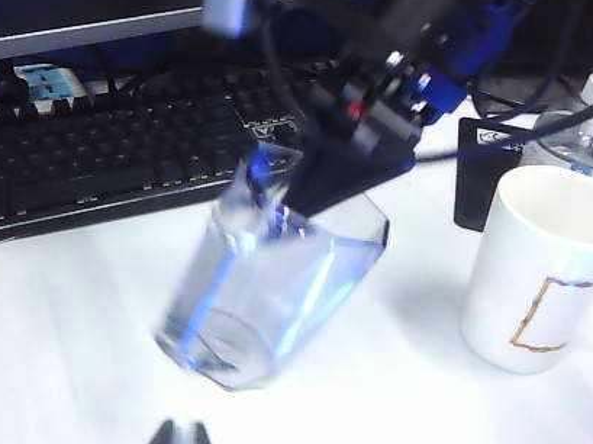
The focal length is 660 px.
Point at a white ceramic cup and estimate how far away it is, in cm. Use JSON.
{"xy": [538, 277], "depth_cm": 39.8}
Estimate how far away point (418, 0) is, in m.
0.289
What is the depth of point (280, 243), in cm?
27.5
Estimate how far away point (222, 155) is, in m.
0.568
